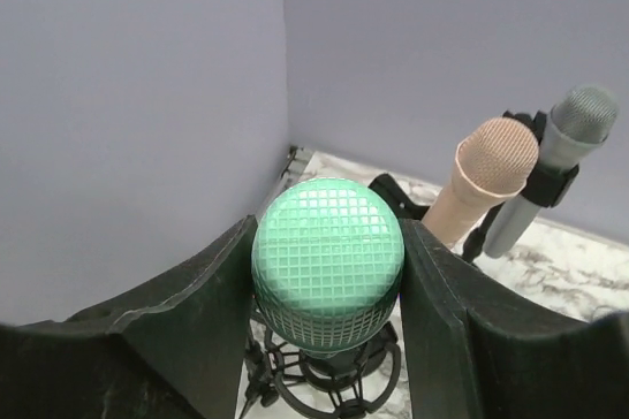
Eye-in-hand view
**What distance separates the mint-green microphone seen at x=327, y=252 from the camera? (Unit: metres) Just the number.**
0.113

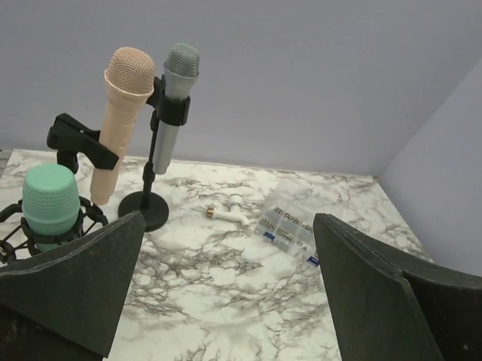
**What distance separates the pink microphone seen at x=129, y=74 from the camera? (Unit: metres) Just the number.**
0.287

